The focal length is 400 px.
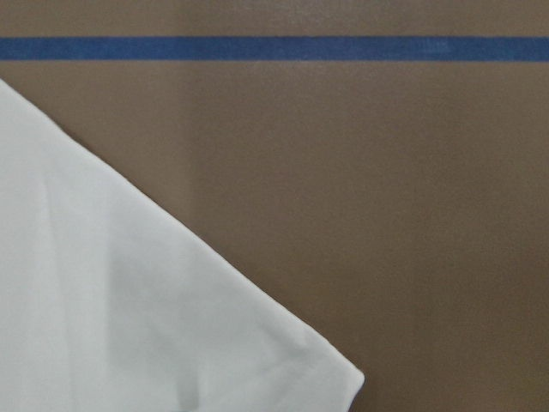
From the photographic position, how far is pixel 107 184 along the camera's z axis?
16.5cm

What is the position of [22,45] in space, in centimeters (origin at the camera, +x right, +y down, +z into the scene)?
(-10.8, -6.8, 16.9)

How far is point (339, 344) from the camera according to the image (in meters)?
0.160

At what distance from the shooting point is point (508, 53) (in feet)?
0.521

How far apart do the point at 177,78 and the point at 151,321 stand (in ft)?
0.331

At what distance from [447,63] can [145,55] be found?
0.407 ft

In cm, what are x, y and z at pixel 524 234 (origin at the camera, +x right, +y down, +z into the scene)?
(9.9, 1.2, 15.7)

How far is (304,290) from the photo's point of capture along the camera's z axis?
16.1 centimetres

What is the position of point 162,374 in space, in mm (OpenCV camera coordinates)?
(-46, 69, 162)

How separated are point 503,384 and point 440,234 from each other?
6.4 centimetres

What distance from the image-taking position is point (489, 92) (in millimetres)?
159

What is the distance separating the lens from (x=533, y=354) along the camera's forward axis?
156mm

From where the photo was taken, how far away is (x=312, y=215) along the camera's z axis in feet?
0.529

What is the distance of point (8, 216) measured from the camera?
16.7cm

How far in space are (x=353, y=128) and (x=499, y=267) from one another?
0.080 meters

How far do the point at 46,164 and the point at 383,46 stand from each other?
5.84 inches

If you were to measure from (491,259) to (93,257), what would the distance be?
0.530 feet

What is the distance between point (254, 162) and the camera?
0.163 meters
